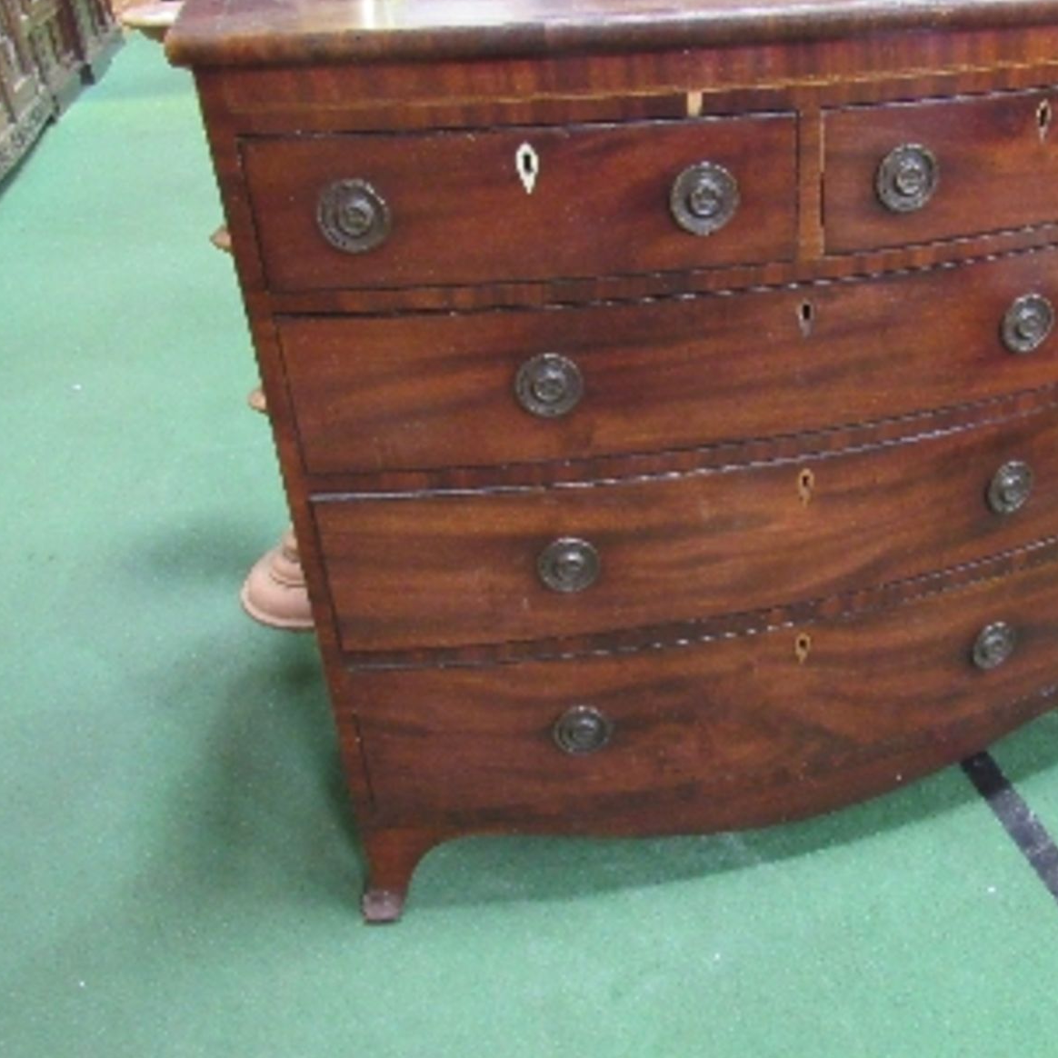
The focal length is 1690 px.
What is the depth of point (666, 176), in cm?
140.1
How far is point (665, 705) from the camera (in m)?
1.681
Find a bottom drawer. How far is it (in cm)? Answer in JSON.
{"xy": [747, 709], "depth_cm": 171.0}
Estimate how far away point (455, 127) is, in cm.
135.2
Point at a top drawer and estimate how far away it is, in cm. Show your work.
Position in the image: (524, 204)
Endpoints: (257, 214), (791, 188)
Apparent span = sqrt((791 - 257)^2 + (214 - 188)^2) = 535 px
True span ≈ 43.9 cm
Depth = focal length * true span / apparent span = 1690 * 43.9 / 535 = 138.7 cm
